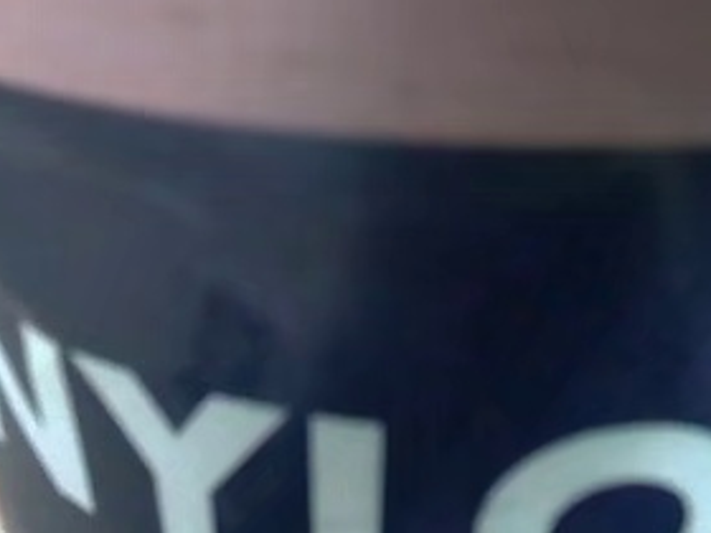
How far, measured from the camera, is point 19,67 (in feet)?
0.144

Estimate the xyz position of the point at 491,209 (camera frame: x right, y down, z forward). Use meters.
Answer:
(0.006, -0.002, 0.042)

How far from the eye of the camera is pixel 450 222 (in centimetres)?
4.2

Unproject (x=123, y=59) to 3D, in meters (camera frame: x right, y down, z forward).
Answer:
(-0.010, -0.009, 0.042)

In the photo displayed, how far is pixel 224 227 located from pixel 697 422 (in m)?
0.024

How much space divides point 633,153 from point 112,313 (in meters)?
0.025

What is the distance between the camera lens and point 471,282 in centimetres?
4.3

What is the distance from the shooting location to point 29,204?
47 mm

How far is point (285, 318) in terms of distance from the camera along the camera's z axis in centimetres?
4.5

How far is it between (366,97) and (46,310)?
20 millimetres

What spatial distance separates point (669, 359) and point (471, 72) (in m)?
0.016

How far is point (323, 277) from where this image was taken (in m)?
0.044

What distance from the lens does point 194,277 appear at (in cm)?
4.5

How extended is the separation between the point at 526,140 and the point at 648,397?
14 millimetres

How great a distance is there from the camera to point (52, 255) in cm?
4.7

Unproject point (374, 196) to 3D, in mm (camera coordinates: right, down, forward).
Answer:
(1, -3, 42)

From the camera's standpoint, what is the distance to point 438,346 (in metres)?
0.044
